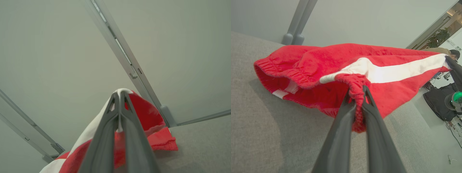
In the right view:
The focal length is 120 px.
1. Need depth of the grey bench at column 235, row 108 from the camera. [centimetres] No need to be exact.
Somewhere near 15 centimetres.
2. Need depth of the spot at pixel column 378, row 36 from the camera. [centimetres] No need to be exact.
Somewhere near 77 centimetres.
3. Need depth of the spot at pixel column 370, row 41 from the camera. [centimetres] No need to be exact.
Somewhere near 78 centimetres.
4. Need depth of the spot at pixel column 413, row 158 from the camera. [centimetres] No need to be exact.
Somewhere near 31 centimetres.
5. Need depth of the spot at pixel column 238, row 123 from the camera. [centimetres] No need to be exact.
Somewhere near 14 centimetres.
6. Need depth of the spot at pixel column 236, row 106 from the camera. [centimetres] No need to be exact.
Somewhere near 15 centimetres.
